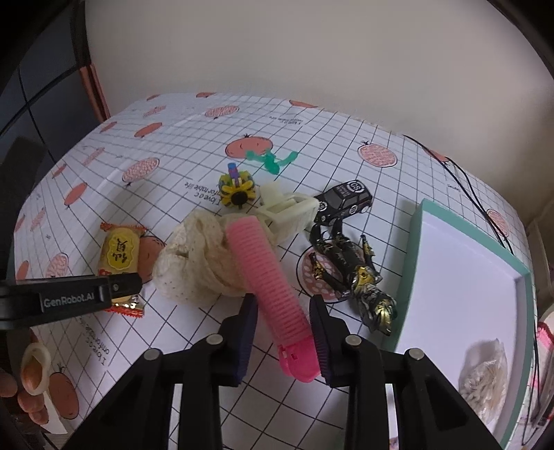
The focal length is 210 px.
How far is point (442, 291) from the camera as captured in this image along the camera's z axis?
16.6 cm

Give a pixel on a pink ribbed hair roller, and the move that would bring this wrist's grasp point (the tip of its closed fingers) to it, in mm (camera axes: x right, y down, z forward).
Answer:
(267, 273), offset (-9, -19, -9)

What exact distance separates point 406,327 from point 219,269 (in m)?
0.161

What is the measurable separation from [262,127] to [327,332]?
1.128ft

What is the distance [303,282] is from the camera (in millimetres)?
180

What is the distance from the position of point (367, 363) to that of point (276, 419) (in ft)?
0.357

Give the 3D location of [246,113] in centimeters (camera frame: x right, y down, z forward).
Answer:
(-6.9, -26.2, 36.6)

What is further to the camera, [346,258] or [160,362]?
[346,258]

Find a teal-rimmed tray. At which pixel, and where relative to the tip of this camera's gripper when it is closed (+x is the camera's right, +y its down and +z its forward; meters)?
(409,263), offset (0.119, -0.018, 0.043)

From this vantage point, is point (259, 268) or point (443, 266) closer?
point (259, 268)

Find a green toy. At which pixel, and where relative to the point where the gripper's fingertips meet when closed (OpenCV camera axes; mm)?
(272, 161), offset (-12, -142, 128)

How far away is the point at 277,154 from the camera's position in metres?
0.280

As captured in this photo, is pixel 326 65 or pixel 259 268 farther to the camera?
pixel 326 65

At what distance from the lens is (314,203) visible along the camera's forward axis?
187 mm

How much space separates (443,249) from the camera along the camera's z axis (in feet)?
0.627

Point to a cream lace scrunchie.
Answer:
[197,263]

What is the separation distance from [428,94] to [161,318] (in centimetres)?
54.5

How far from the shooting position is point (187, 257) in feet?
0.535

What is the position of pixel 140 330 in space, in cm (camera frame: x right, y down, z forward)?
(-12.8, 7.9, 15.1)

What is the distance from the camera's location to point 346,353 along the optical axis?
74 mm

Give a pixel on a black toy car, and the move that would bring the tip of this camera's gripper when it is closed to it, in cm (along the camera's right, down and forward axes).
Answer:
[343,203], offset (5.9, -7.6, 6.7)

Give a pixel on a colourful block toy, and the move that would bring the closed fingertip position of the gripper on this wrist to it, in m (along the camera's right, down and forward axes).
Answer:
(237, 192), offset (-0.043, -0.087, 0.072)

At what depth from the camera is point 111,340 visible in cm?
14.2
